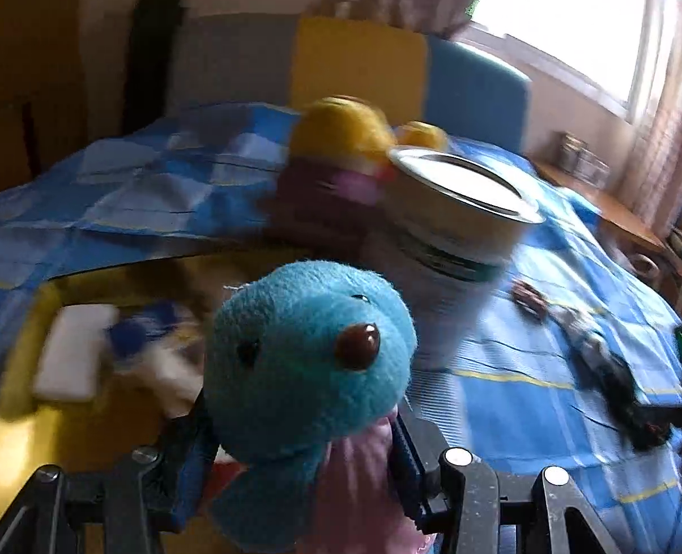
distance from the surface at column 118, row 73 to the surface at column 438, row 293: 54.6 inches
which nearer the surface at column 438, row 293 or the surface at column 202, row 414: the surface at column 202, row 414
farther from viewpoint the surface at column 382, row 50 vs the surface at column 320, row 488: the surface at column 382, row 50
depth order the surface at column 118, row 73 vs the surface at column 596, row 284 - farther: the surface at column 118, row 73
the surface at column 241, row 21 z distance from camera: 30.6 inches
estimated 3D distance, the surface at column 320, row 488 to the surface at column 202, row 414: 1.6 inches
